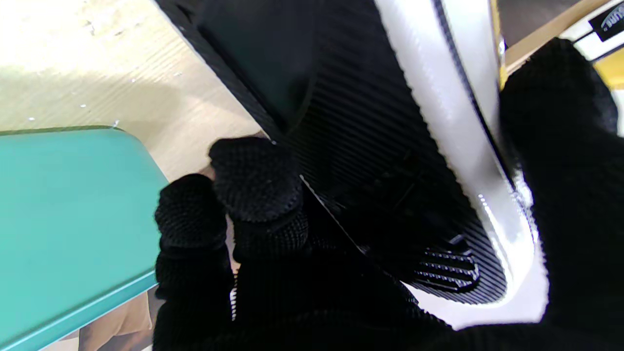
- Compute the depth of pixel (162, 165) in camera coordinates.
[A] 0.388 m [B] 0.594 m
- [A] 0.388 m
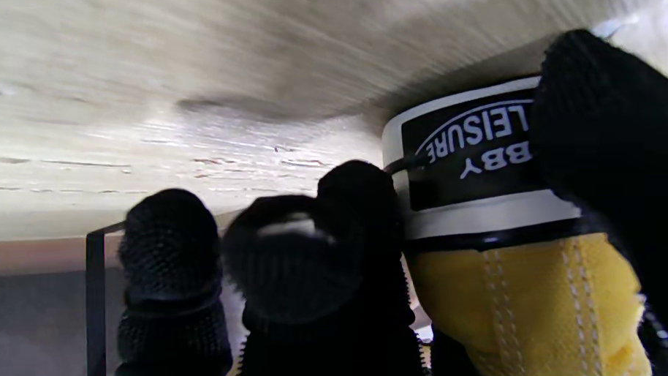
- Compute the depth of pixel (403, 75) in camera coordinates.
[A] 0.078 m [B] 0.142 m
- [A] 0.078 m
